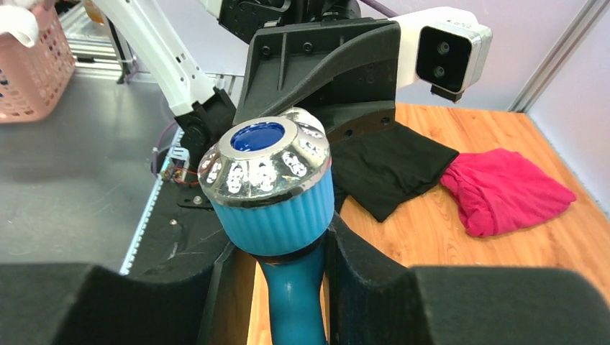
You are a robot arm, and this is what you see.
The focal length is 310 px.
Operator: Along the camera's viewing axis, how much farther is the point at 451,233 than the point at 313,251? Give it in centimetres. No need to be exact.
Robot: 43 centimeters
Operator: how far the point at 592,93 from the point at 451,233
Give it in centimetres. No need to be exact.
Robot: 47 centimeters
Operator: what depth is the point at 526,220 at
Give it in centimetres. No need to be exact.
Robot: 54 centimeters
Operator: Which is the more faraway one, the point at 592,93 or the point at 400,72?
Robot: the point at 592,93
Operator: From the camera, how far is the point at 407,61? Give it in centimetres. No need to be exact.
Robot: 23 centimeters
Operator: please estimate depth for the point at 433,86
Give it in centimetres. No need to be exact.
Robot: 24 centimeters
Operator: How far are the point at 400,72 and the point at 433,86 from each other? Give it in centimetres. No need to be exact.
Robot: 3 centimeters
